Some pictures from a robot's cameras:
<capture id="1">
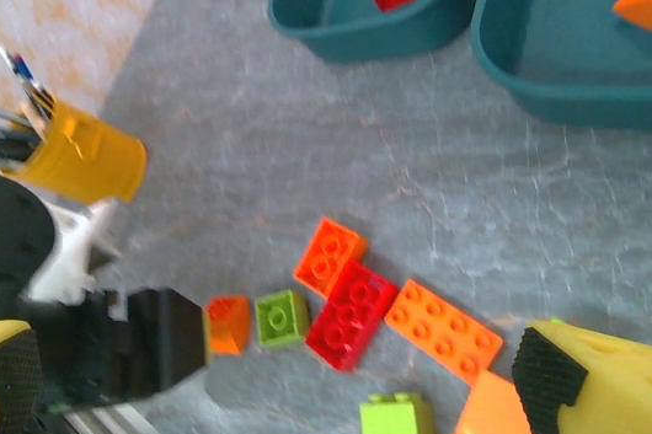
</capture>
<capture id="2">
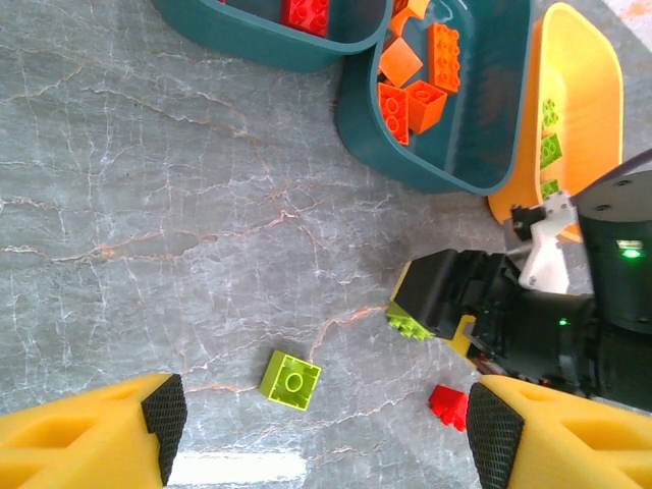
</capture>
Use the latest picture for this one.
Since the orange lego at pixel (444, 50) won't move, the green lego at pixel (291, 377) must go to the right in the image to meet it.
